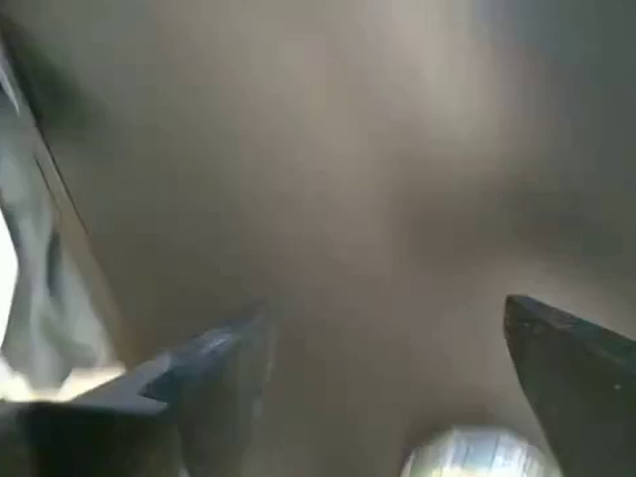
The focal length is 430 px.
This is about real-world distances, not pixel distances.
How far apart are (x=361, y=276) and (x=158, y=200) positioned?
0.128 m

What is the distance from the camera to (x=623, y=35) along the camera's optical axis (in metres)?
0.159

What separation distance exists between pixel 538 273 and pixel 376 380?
96mm

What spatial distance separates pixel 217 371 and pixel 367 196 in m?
0.147

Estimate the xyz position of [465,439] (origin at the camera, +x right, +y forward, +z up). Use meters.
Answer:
(0.072, 0.204, -0.098)

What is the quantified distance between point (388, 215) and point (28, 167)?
241 mm

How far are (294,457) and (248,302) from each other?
0.303 feet

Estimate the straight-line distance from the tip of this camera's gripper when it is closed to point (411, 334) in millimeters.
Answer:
108

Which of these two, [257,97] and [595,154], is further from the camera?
[257,97]

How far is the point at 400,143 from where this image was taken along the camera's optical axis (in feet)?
0.652

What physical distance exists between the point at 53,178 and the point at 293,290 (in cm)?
17.7

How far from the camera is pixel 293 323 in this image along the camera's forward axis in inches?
9.19

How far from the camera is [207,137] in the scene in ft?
0.783

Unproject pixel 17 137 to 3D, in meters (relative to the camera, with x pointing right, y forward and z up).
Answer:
(-0.193, 0.293, 0.065)

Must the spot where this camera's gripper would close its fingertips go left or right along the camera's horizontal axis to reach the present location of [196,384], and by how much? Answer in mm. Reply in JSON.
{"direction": "left", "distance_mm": 38}

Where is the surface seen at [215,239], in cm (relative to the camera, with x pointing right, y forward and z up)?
(-5.6, 24.6, 0.0)

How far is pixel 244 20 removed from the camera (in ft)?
0.726

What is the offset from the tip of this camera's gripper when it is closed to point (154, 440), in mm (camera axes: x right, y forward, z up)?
(-41, -52, -6)

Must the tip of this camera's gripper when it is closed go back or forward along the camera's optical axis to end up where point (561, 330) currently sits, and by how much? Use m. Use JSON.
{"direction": "back", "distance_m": 0.029}

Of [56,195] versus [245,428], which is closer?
[245,428]

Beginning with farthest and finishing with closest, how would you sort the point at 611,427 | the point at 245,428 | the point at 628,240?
the point at 628,240 → the point at 245,428 → the point at 611,427

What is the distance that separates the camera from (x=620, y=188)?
0.166 m

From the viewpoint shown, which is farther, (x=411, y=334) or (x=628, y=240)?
(x=411, y=334)

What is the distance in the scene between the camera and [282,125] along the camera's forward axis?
22.1 centimetres

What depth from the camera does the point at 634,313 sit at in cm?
16.9

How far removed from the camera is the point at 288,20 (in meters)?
0.212

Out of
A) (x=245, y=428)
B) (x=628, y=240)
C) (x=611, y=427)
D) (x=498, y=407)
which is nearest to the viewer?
(x=611, y=427)
